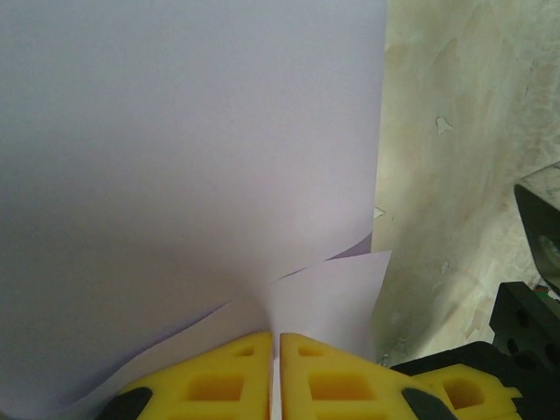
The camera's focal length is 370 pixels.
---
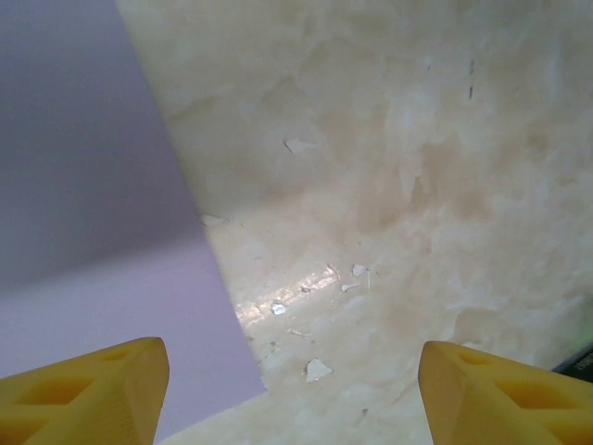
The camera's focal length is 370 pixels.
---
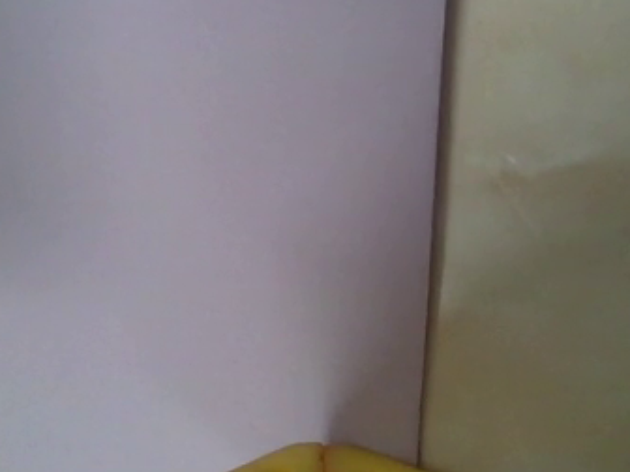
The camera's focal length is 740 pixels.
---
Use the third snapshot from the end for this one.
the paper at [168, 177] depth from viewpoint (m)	0.066
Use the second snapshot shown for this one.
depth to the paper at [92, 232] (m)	0.141
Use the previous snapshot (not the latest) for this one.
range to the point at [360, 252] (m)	0.192
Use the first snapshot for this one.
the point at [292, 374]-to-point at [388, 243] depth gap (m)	0.063
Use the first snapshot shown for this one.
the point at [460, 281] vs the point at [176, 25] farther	point at [460, 281]
